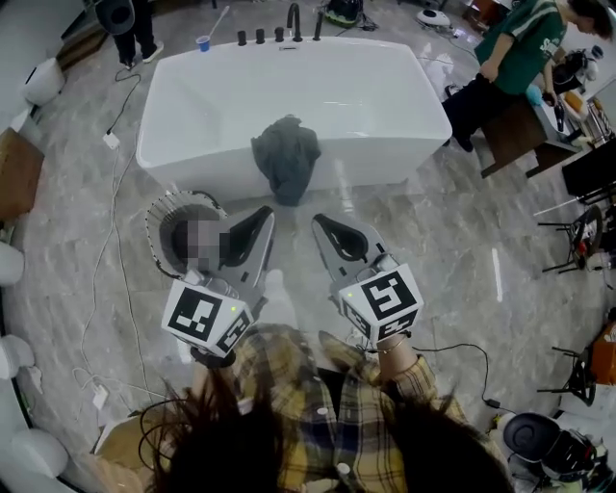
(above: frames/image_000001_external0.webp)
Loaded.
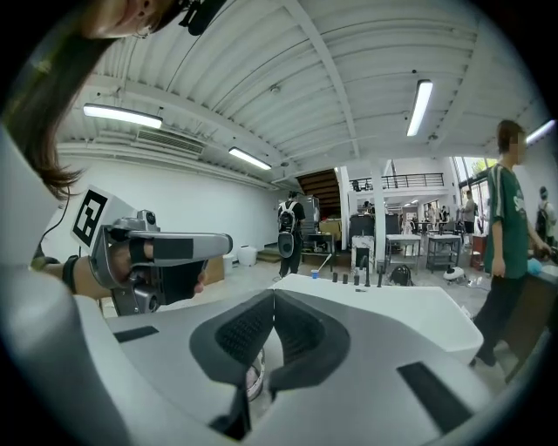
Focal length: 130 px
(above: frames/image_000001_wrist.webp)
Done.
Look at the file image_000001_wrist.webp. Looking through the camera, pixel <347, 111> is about 1.40 metres away.
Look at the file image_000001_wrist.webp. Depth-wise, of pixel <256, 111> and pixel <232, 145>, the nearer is pixel <256, 111>.
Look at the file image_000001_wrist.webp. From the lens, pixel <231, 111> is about 1.55 metres away.
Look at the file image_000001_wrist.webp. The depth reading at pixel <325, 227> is 3.29 metres.
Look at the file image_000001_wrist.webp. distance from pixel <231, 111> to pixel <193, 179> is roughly 1.94 metres
